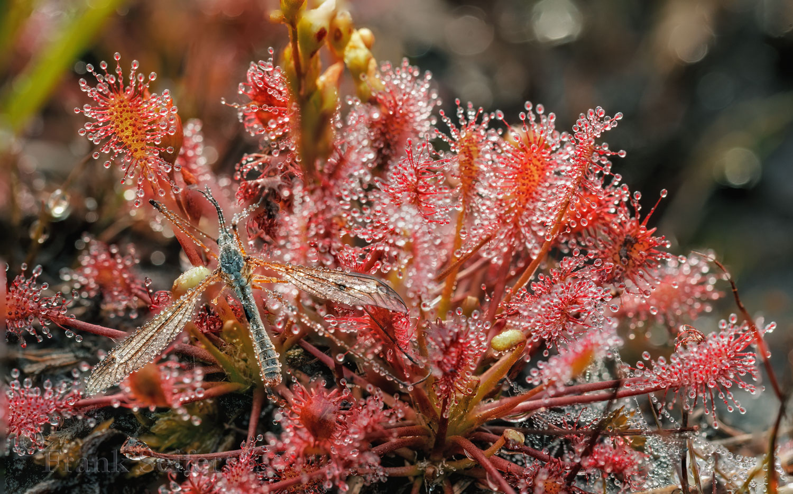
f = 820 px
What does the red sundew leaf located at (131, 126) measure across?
~0.7 centimetres.
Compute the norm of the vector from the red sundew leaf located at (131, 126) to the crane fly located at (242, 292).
~1.6 centimetres.
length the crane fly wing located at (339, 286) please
~1.2 centimetres.
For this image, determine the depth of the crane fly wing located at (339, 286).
~6.2 centimetres.
